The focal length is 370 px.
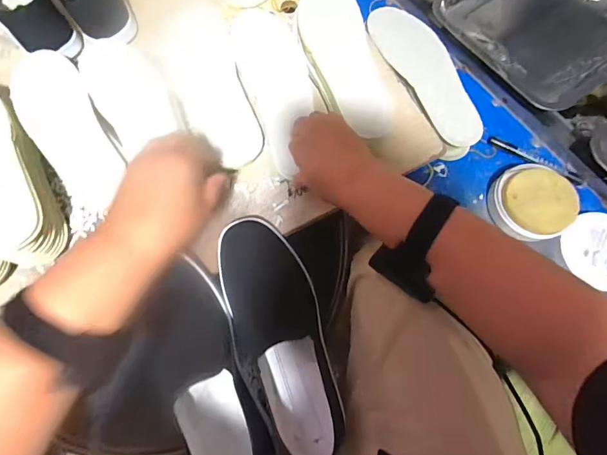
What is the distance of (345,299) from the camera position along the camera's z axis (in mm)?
498

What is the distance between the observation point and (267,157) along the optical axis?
491 millimetres

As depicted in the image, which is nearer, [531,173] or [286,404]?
[286,404]

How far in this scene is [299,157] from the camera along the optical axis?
39.2 cm

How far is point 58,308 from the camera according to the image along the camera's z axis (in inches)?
9.48

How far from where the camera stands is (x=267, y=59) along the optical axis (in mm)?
489

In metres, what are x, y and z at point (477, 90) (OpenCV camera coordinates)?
(0.291, -0.230, 0.592)

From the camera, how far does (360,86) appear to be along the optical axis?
0.458 meters

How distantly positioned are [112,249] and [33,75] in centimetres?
36.2

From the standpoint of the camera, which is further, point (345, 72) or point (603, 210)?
point (603, 210)

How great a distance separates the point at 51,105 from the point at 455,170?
1.849ft

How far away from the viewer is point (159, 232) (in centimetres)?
28.6

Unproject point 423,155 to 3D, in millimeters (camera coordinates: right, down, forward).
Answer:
(165, -101, 497)

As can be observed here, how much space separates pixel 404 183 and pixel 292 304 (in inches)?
8.10

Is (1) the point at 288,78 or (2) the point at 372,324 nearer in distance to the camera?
(2) the point at 372,324

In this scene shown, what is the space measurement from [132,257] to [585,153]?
0.611m

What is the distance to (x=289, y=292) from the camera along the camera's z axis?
458 millimetres

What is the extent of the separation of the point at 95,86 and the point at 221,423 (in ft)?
1.447

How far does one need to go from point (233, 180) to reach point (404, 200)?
0.807ft

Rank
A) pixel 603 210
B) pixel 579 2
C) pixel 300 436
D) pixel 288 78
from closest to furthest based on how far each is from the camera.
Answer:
pixel 300 436 < pixel 288 78 < pixel 603 210 < pixel 579 2

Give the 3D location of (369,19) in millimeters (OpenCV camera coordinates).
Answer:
(108, -340, 563)

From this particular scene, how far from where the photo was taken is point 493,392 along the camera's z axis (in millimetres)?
408

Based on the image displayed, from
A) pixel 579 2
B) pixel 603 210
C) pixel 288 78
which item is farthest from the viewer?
pixel 579 2
